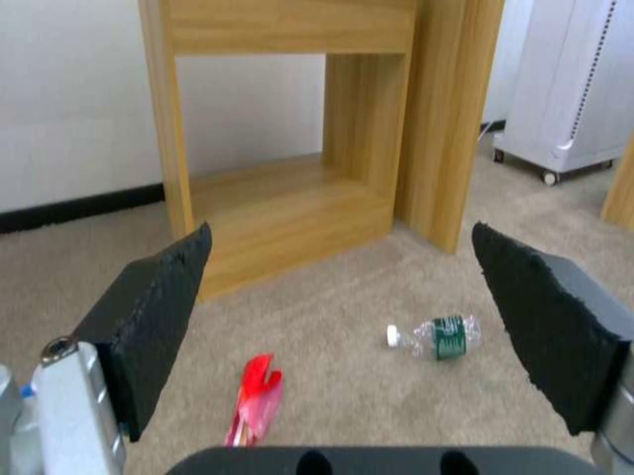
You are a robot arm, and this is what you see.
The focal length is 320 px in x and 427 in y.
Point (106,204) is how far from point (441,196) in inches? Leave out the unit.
39.8

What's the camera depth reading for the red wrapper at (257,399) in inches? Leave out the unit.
20.0

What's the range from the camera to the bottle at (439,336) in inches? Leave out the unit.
23.0

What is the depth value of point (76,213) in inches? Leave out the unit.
38.0

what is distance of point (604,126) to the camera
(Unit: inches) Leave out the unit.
51.9

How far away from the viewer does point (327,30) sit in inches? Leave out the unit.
26.6

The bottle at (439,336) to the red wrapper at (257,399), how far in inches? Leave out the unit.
13.2

